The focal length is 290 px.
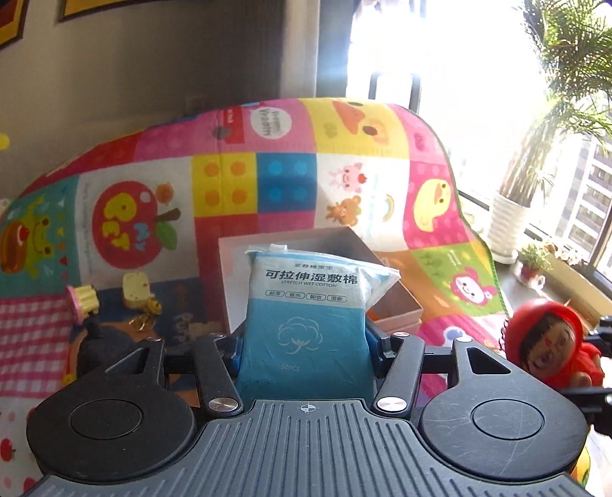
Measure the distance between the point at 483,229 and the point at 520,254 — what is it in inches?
15.18

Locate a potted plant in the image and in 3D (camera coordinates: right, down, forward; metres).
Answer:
(509,226), at (1.191, -0.157, 1.363)

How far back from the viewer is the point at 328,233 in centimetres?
43.0

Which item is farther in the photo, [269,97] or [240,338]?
[269,97]

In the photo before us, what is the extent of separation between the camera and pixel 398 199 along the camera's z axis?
546mm

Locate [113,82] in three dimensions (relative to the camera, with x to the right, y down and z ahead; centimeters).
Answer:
(-79.1, -70.0, 80.7)

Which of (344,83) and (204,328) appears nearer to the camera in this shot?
(204,328)

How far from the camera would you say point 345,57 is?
882 millimetres

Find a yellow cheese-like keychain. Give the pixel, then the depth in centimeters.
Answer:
(138,293), 33.1 centimeters

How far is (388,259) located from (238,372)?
0.462 metres

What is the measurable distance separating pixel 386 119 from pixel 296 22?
34.2cm

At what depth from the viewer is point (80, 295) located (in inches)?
11.19

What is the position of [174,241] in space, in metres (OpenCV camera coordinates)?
(-0.202, -0.018, 0.403)

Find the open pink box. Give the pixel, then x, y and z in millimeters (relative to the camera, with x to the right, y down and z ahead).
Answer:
(398,306), at (106, 62, 315)

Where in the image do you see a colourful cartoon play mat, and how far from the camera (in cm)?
[291,184], 45.4 cm

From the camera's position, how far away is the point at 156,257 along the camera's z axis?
0.395 metres

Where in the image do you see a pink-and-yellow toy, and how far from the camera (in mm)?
(82,302), 282 mm

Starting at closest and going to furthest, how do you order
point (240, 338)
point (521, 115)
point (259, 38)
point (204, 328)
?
point (240, 338) → point (204, 328) → point (259, 38) → point (521, 115)

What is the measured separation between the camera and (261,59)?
0.653 m

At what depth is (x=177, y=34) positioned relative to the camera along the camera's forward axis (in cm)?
82.4

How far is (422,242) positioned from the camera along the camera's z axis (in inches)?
23.00

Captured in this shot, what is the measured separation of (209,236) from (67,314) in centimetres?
26.1
